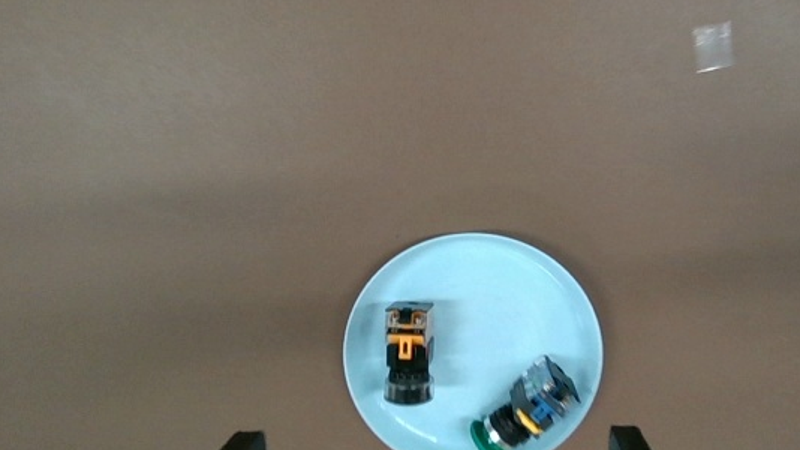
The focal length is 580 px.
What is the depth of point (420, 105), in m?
0.397
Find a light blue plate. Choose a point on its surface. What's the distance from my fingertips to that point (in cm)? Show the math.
Where the fingertips would meet: pixel (441, 442), depth ≈ 16.4 cm
Light blue plate: pixel (508, 306), depth ≈ 42.4 cm
Ahead = object depth − fingertip depth = 42.4 − 16.4 = 26.0 cm
Right of the fingertips ≈ 3.2 cm
Down from the fingertips ≈ -0.1 cm
Distance = √(ahead² + right² + down²) = √(26.0² + 3.2² + (-0.1)²) = 26.2 cm
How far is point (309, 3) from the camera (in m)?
0.384
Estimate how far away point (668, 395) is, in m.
0.439
